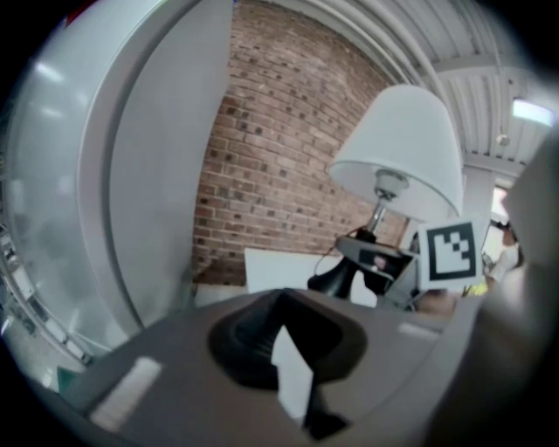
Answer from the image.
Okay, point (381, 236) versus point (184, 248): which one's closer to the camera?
point (184, 248)
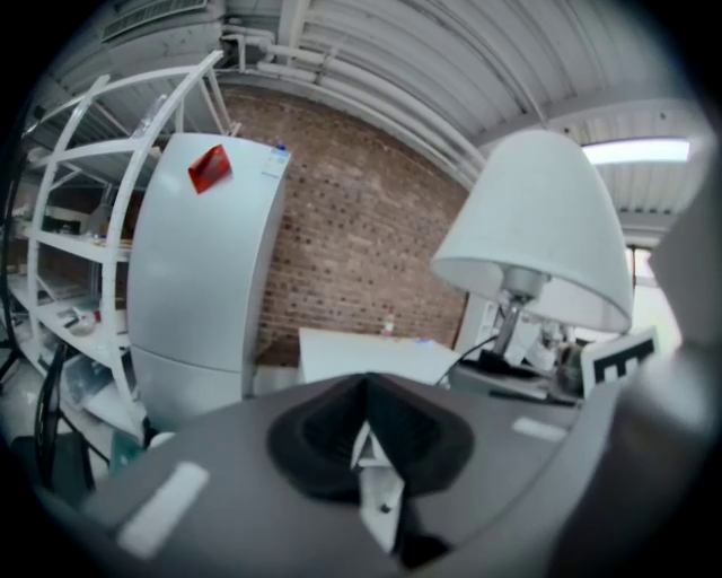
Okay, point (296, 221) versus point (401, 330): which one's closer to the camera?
point (296, 221)
